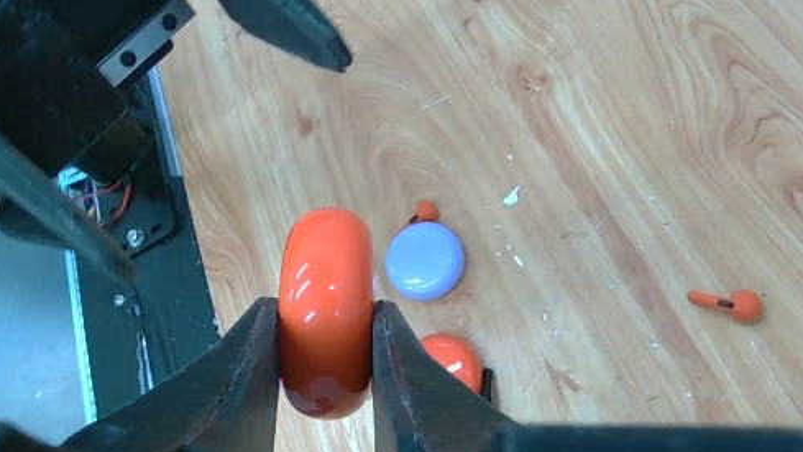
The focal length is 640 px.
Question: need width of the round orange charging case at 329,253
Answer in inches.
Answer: 0.7

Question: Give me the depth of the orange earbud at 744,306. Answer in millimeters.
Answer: 320

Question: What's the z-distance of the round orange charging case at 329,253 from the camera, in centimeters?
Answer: 13.4

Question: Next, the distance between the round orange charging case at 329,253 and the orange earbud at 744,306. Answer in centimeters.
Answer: 27.7

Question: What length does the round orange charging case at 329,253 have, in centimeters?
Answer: 4.5

